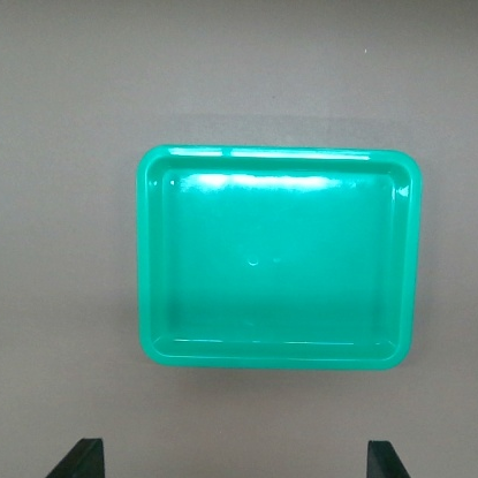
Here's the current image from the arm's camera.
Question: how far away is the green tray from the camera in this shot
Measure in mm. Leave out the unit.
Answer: 554

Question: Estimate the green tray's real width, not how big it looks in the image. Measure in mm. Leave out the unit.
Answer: 331

